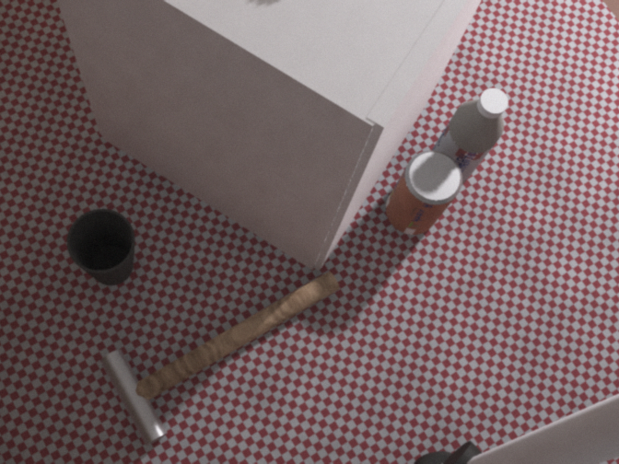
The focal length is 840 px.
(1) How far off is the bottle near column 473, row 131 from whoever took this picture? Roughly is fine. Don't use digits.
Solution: Nine hundred forty-four millimetres.
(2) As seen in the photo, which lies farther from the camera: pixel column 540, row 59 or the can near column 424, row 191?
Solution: Pixel column 540, row 59.
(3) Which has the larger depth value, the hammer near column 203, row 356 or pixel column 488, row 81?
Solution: Pixel column 488, row 81.
